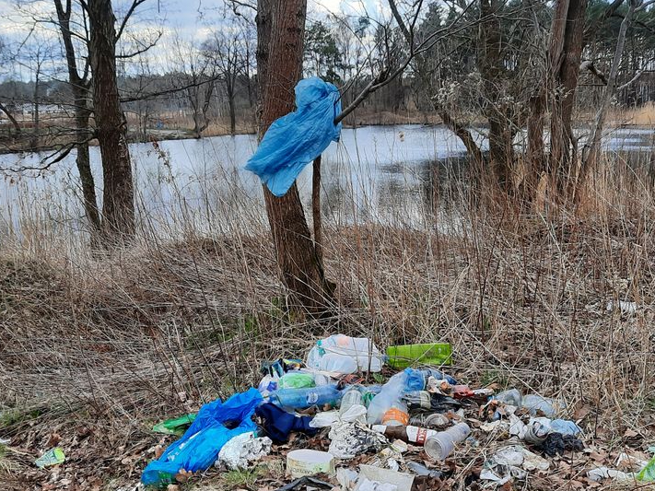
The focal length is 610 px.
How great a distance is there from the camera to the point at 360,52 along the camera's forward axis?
4.64 meters

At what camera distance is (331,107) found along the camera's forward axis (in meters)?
4.02

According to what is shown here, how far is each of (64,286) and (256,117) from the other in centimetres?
290

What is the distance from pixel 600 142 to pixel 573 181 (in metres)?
1.18

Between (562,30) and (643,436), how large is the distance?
5584mm

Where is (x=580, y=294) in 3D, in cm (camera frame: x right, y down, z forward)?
(185, 36, 436)

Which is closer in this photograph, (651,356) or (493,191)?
(651,356)

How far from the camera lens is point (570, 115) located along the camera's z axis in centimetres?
696

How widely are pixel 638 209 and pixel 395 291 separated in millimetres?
2448

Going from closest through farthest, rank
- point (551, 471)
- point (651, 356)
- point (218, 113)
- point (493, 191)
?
point (551, 471) → point (651, 356) → point (493, 191) → point (218, 113)

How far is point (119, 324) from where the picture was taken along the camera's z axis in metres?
5.39

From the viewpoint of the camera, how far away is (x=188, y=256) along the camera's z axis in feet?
19.9

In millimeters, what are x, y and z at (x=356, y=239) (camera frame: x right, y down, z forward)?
(251, -41, 5135)

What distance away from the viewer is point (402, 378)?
3457mm

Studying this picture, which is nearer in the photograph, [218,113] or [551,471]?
[551,471]

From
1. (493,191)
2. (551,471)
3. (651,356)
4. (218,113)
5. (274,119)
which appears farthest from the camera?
(218,113)

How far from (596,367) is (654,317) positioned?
2.16 ft

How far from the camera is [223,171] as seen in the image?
6726 millimetres

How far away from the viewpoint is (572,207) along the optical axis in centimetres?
548

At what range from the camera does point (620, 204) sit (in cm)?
503

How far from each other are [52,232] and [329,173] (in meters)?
3.41

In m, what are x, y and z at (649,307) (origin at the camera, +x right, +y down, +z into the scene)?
(1.96, 0.37, 3.60)

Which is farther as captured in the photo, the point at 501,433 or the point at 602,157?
the point at 602,157
